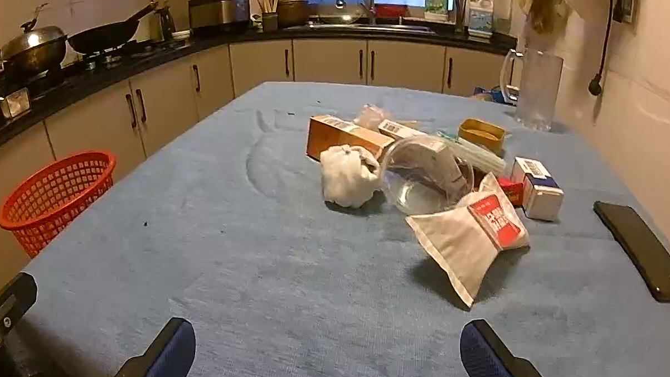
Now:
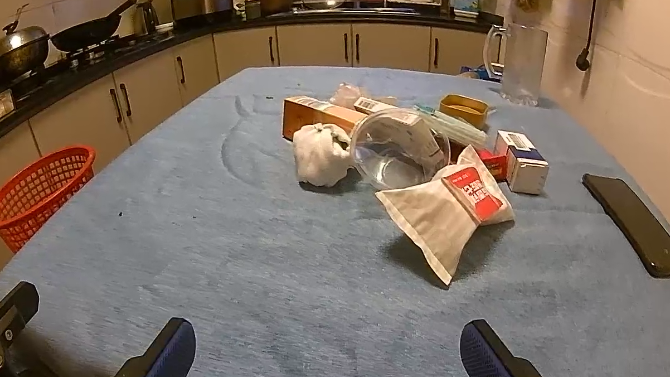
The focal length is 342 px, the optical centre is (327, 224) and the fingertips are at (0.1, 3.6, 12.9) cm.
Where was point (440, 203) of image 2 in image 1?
[465, 230]
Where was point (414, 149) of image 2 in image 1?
[437, 174]
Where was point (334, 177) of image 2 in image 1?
[361, 198]
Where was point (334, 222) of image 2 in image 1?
[361, 243]
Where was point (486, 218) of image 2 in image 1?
[507, 245]
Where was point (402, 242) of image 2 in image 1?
[426, 265]
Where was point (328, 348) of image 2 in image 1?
[361, 365]
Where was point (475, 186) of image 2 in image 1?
[497, 213]
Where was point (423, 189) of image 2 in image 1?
[451, 216]
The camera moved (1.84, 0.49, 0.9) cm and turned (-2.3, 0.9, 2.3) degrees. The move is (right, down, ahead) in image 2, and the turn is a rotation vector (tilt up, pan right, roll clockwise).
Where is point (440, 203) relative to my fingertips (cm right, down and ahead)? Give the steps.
In image 1: (465, 230)
Lens distortion: too large to triangulate
Depth by eye ≈ 21.6 cm
Right of the camera ≈ 7.4 cm
Down from the camera ≈ -1.3 cm
Offset = (right, down, depth) - fingertips = (7.4, -1.3, 21.6) - (0.1, 3.6, 12.9) = (7.3, -4.9, 8.7) cm
Between the fingers? no
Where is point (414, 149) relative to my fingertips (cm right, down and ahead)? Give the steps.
In image 1: (437, 174)
Lens distortion: too large to triangulate
Depth by eye ≈ 29.2 cm
Right of the camera ≈ 7.7 cm
Down from the camera ≈ -6.7 cm
Offset = (right, down, depth) - fingertips = (7.7, -6.7, 29.2) - (0.1, 3.6, 12.9) = (7.6, -10.3, 16.3) cm
Between the fingers? no
